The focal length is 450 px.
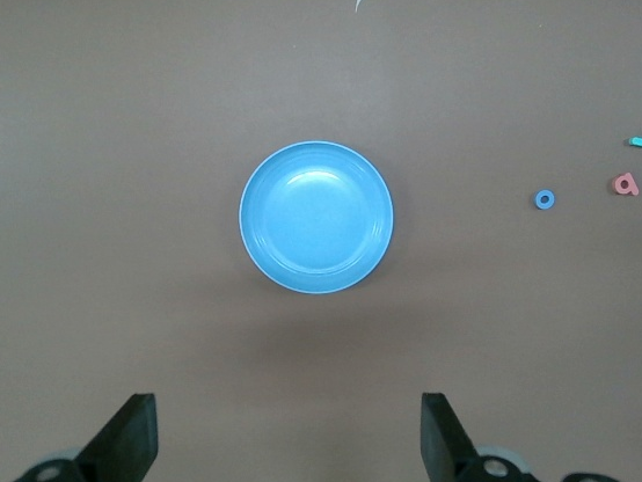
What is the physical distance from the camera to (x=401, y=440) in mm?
645

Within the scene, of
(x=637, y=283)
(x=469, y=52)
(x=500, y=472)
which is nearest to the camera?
(x=500, y=472)

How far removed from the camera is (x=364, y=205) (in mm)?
586

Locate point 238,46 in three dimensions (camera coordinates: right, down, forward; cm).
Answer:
(-10.5, -24.7, 56.4)

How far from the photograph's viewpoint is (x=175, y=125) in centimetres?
58.0

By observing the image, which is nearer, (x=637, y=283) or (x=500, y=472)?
(x=500, y=472)

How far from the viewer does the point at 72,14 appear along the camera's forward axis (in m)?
0.56

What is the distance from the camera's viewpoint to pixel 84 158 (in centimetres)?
58.8

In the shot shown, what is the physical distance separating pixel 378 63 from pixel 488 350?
0.41m

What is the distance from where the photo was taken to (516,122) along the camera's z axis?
0.58 m

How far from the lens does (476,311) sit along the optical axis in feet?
2.02

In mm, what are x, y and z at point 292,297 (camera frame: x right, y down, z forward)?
(-39, 76, 614)

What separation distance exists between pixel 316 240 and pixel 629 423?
0.52 m

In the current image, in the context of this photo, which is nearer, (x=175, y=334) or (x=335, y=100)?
(x=335, y=100)

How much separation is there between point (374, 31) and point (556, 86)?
0.798 ft

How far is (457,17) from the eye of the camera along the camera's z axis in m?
0.56

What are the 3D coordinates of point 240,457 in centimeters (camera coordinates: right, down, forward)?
(-11.7, 31.4, 65.3)

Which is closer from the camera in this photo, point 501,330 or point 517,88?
point 517,88

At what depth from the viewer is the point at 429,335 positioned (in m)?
0.62

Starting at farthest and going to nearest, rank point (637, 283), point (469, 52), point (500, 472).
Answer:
point (637, 283) > point (469, 52) > point (500, 472)

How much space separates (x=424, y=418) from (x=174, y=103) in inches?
21.16

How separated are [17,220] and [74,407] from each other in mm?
276

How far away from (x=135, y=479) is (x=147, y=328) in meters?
0.53
